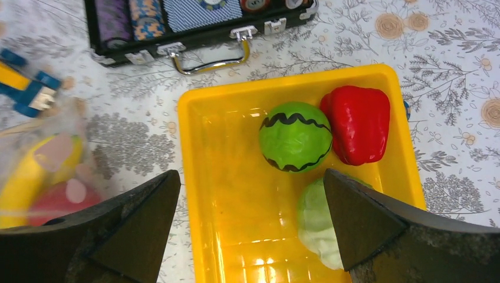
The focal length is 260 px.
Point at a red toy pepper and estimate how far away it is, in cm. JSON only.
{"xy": [355, 106], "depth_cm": 27.3}
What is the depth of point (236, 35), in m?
0.326
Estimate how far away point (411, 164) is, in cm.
26.7
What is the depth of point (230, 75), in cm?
35.2
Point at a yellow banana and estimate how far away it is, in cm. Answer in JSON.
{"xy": [28, 168], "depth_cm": 30.0}
